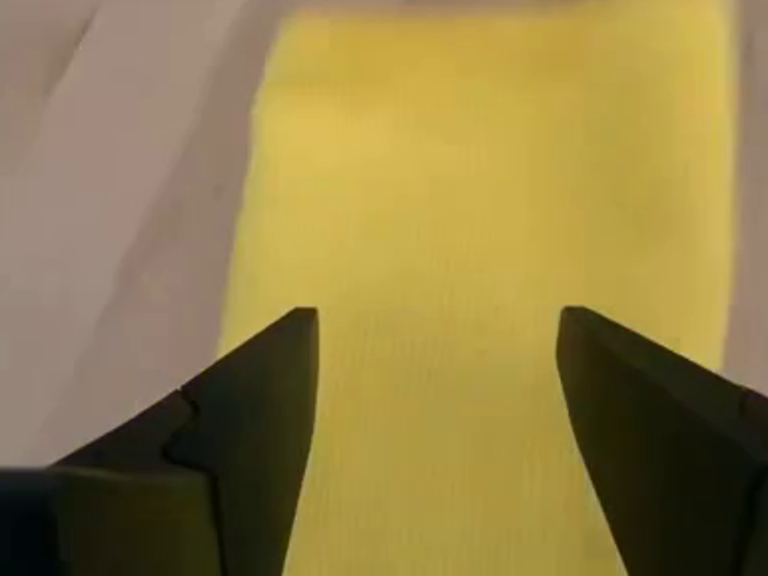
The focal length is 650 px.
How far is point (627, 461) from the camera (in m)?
0.083
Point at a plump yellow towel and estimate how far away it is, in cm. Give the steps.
Location: (493, 176)
Edge pixels: (232, 277), (729, 277)
Span in pixels = 729 - 232 = 497 px
True span ≈ 12.0 cm
Depth = focal length · true span / span in pixels = 650 · 12.0 / 497 = 15.7 cm
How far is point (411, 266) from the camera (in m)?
0.156
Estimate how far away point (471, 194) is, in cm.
16.0
